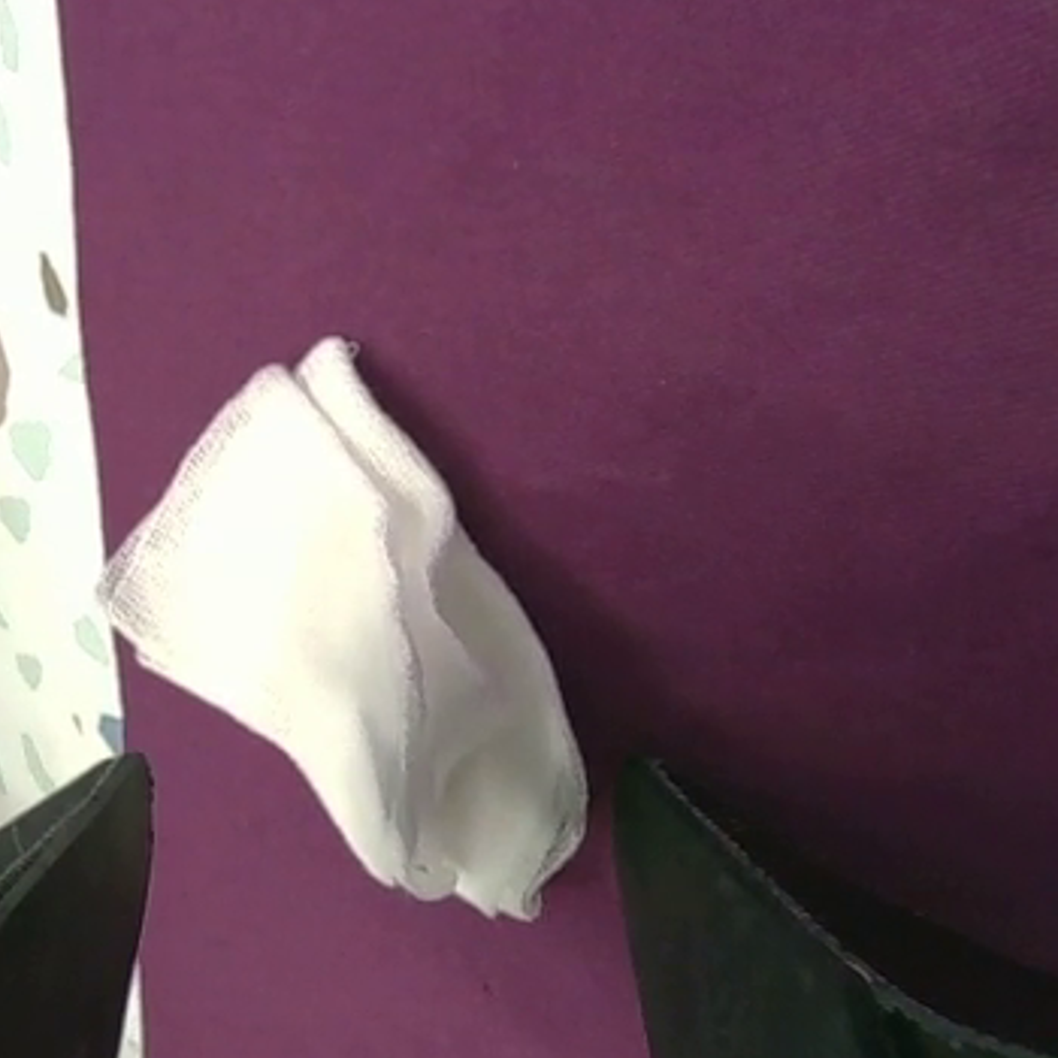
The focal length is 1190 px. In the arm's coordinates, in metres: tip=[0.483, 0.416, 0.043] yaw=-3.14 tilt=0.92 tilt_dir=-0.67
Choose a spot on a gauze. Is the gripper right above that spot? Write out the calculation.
Gauze: pixel (355, 639)
Spot straight below the gripper: (385, 786)
Gap right in the picture ≈ -0.009 m
Gap up in the picture ≈ 0.017 m
Picture right, in the arm's axes = (cos(yaw), sin(yaw)) = (cos(-3.14), sin(-3.14)) = (-1.000, -0.002)
Picture up, in the arm's axes = (-sin(yaw), cos(yaw)) = (0.002, -1.000)
Move = gap right × picture right + gap up × picture up = -0.009 × (-1.000, -0.002) + 0.017 × (0.002, -1.000) = (0.009, -0.017) m
New position = tip + move = (0.483, 0.416) + (0.009, -0.017) = (0.492, 0.399) m
Length of the move = √(0.009² + (-0.017)²) = 0.019 m
Lined up (within 0.02 m)? 0.019 < 0.02, so yes
